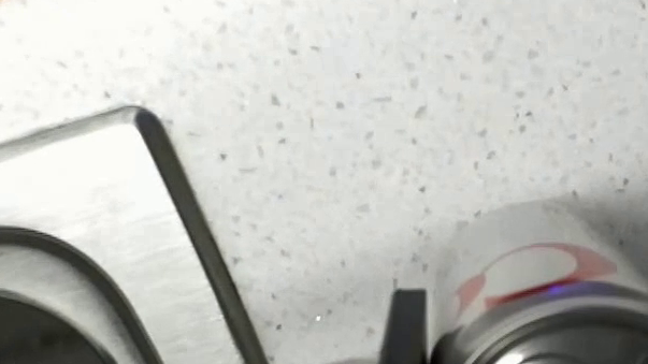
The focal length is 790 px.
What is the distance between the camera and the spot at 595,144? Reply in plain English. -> Roughly 230 millimeters.
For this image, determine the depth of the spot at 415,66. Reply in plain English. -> It's 237 millimeters away.
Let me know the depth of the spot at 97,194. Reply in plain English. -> The spot at 97,194 sits about 255 millimeters away.
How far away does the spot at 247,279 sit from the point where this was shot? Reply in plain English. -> It's about 254 millimeters away.
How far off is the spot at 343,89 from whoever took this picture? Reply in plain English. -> It's 241 millimeters away.
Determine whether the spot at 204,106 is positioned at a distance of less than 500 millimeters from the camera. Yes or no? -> yes
